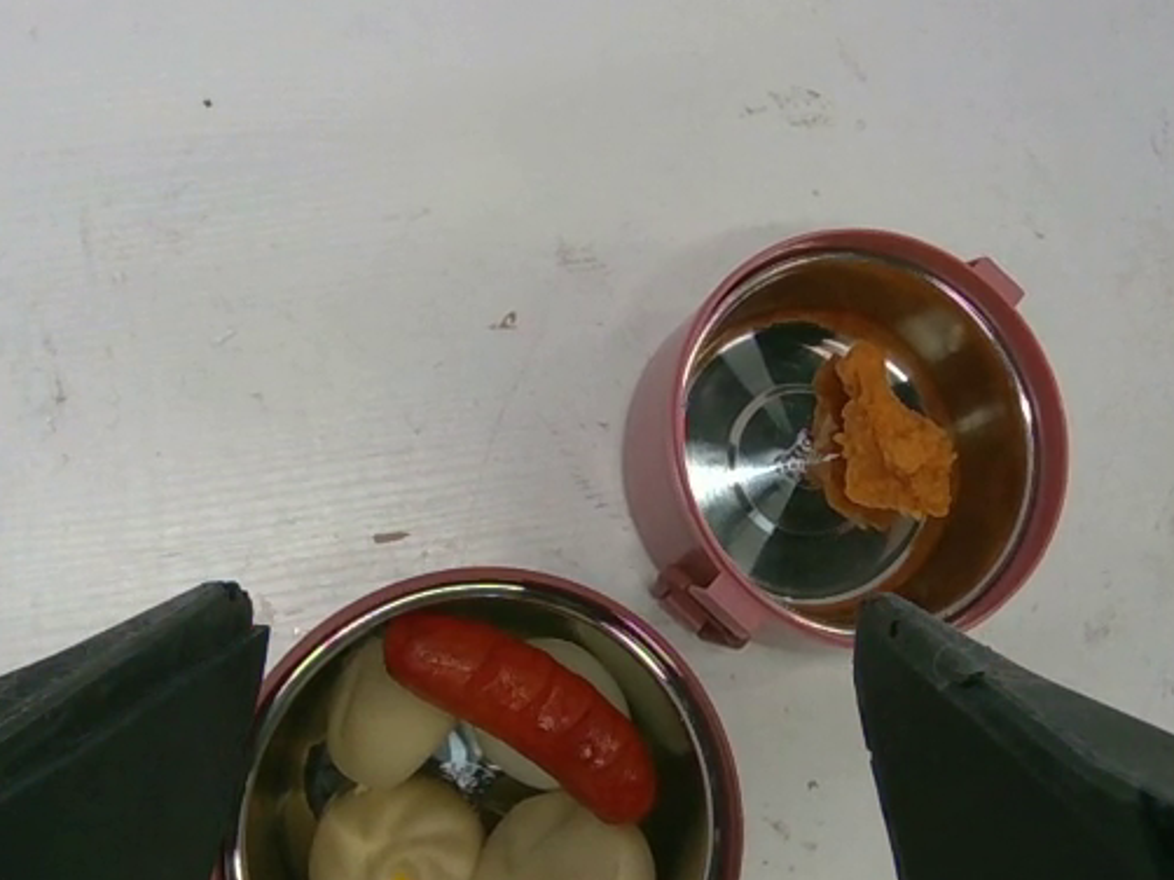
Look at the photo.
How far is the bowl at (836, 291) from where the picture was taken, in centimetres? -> 37.6
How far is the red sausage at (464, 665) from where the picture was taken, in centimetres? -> 28.5
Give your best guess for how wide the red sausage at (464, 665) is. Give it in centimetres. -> 2.7
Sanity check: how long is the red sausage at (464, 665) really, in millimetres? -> 92
